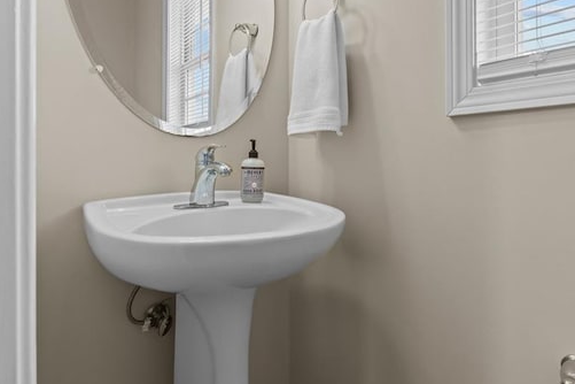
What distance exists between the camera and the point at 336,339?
1275 millimetres

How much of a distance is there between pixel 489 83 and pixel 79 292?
117 cm

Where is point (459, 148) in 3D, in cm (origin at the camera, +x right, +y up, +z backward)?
(42, 11, -92)

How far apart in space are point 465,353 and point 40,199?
112cm

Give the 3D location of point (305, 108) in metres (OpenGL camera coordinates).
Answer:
(0.06, 0.26, -1.20)

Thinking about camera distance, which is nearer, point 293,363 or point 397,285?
point 397,285

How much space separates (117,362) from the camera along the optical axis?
1.14 metres

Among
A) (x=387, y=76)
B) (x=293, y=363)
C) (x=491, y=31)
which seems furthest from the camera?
(x=293, y=363)

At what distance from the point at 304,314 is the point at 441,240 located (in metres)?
0.63

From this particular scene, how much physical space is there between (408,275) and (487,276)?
0.72ft

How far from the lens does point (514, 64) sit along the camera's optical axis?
830 millimetres

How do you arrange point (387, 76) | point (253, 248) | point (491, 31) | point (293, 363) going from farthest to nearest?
point (293, 363) > point (387, 76) > point (491, 31) > point (253, 248)

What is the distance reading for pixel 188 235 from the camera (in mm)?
1063

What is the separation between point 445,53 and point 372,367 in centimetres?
91

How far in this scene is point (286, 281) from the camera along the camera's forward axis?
147 cm

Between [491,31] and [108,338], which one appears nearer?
[491,31]

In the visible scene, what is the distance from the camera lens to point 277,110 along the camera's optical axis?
1.42 metres

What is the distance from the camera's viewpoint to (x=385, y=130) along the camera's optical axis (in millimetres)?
1104

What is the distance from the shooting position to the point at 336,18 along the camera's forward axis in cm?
115

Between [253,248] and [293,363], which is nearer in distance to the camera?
[253,248]

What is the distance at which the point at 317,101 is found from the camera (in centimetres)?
116

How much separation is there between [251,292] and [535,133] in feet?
2.47

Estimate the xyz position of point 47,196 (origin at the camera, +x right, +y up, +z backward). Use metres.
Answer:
(-0.60, -0.01, -1.01)
